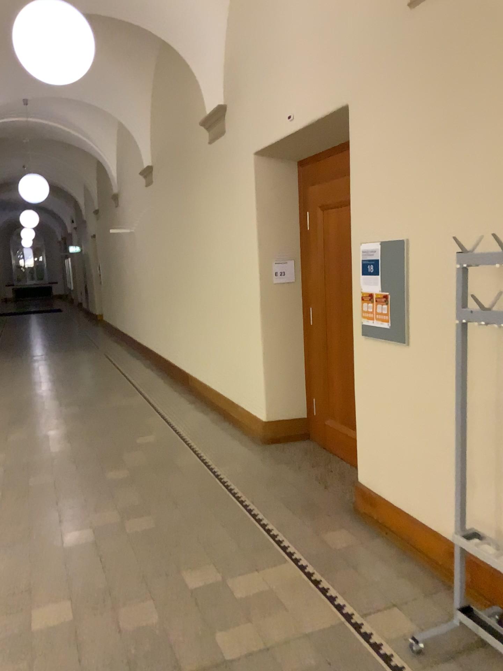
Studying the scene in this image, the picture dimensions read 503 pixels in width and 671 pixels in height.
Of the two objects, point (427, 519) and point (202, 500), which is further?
point (202, 500)

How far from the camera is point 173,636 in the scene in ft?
8.61

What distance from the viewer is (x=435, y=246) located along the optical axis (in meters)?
2.87

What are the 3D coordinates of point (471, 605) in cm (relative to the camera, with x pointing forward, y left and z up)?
(273, -109, -136)

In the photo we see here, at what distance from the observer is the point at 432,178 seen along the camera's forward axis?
282cm

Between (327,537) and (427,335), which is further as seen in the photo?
(327,537)

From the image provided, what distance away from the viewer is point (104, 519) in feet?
12.6

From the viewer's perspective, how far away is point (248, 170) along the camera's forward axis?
493 cm

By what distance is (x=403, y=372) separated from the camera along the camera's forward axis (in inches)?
127

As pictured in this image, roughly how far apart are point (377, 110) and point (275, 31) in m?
1.74

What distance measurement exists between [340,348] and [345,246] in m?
0.85

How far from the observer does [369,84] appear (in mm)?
3244

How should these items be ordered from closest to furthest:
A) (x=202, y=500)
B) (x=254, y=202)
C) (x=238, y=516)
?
(x=238, y=516), (x=202, y=500), (x=254, y=202)

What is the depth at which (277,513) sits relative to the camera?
382cm

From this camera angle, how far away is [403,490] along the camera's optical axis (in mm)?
3314

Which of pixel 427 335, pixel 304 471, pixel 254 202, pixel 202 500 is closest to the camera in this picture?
pixel 427 335

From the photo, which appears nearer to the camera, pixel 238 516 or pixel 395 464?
pixel 395 464

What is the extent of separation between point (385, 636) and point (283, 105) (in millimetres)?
3619

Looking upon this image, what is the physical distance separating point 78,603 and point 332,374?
2690 mm

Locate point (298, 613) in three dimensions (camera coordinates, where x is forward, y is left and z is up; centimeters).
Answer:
(275, -24, -141)

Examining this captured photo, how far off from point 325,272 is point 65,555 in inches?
115

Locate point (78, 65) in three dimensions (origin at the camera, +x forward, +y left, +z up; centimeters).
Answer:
(347, 108, 164)

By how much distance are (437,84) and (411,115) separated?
23 centimetres
